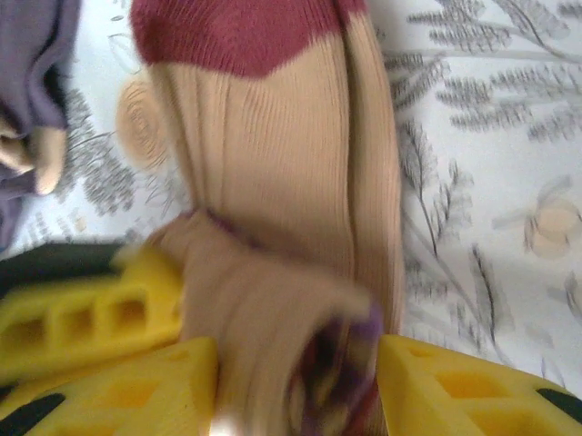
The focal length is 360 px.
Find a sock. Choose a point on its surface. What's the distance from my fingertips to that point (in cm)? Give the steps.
Where the fingertips would meet: pixel (298, 352), depth ≈ 9.3 cm
Sock: pixel (296, 331), depth ≈ 9.0 cm
Forward = object depth − fingertip depth = 9.0 − 9.3 = -0.3 cm
Right of the fingertips ≈ -0.1 cm
Down from the fingertips ≈ -0.7 cm
Total distance = √(forward² + right² + down²) = √((-0.3)² + (-0.1)² + (-0.7)²) = 0.8 cm
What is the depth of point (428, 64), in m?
0.095
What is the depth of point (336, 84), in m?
0.097
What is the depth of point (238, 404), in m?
0.087
